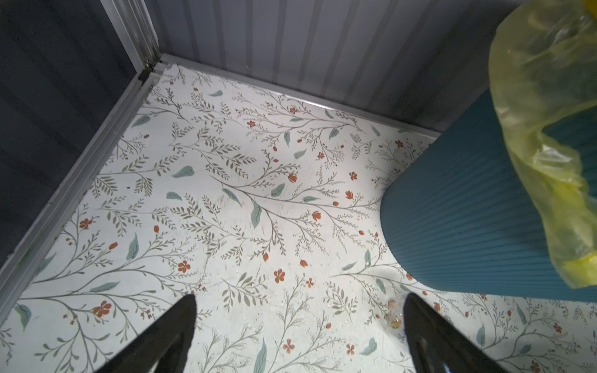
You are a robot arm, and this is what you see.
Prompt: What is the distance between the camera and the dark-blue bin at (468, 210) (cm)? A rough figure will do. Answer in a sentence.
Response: It's about 21 cm away.

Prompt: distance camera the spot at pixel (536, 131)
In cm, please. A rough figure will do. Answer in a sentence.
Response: The camera is 13 cm from the spot at pixel (536, 131).

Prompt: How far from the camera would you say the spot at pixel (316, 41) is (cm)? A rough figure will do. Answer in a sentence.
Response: It's roughly 39 cm from the lens.

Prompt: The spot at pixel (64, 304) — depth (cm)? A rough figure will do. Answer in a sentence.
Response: It's roughly 24 cm from the lens.

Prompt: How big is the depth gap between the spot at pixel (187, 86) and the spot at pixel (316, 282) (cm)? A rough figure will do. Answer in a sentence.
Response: The spot at pixel (187, 86) is farther by 9 cm.

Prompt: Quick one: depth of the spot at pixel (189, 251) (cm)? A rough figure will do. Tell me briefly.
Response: 29 cm.

